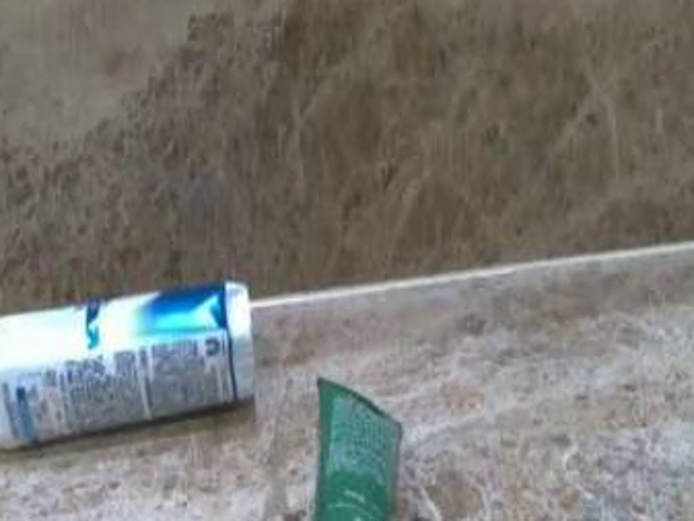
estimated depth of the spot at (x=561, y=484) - 0.25 meters
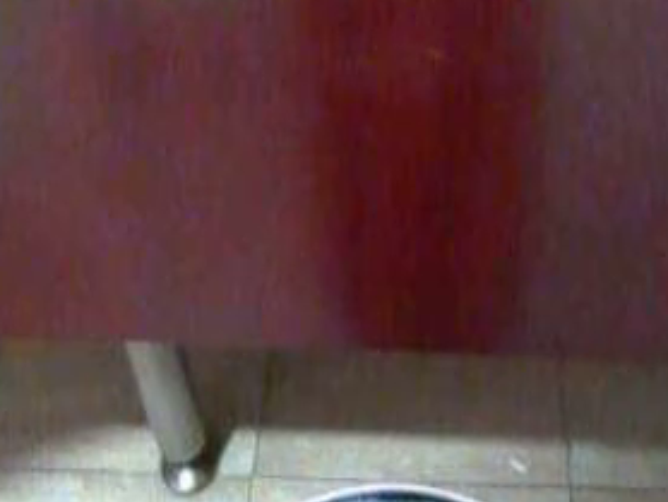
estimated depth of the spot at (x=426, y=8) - 0.42 meters
